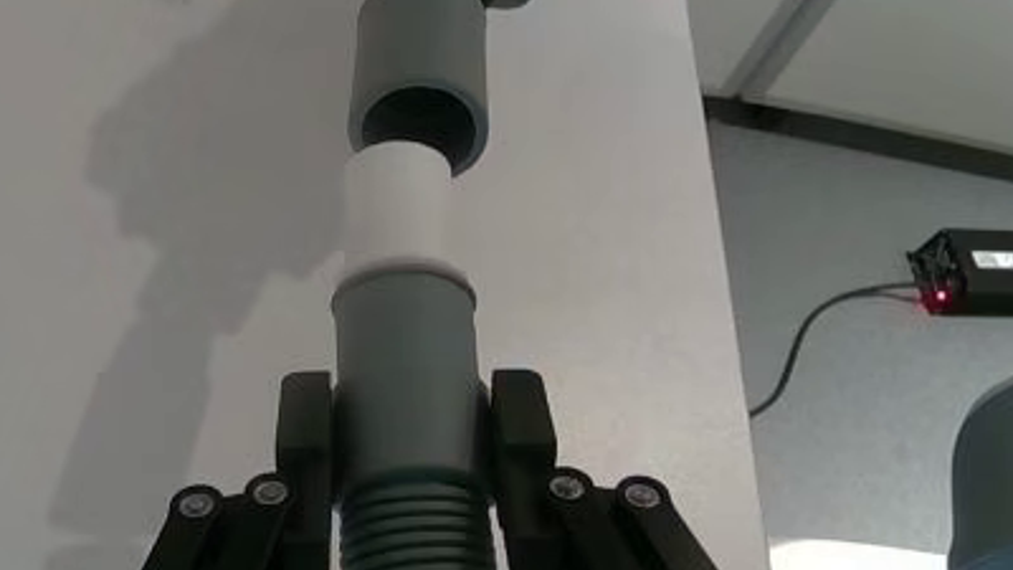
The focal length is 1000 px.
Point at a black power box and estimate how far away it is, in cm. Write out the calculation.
Position in the image: (973, 272)
Endpoints: (1004, 231), (1004, 315)
Size in the image = 315 - 231 = 84 px
Physical size ≈ 15.7 cm
Distance from the camera = focal length × physical size / size in the image = 1000 × 15.7 / 84 = 186.9 cm
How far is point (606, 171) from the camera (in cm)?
40.2
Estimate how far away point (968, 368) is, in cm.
168.8
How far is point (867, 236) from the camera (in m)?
1.808
